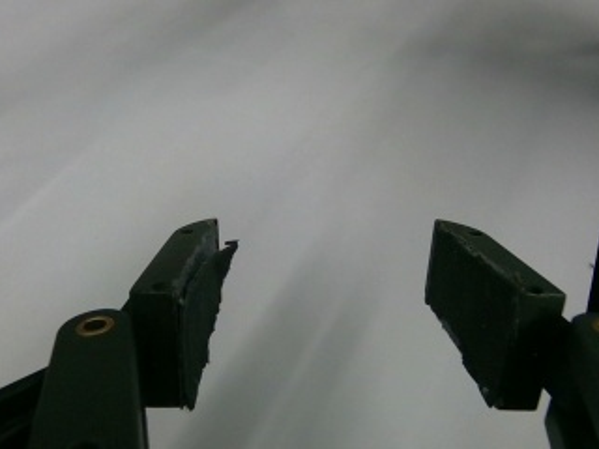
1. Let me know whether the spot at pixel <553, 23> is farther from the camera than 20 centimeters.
yes
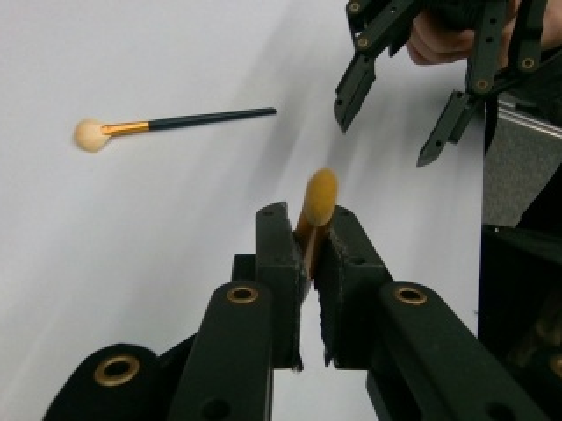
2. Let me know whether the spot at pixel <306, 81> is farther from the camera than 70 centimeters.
no
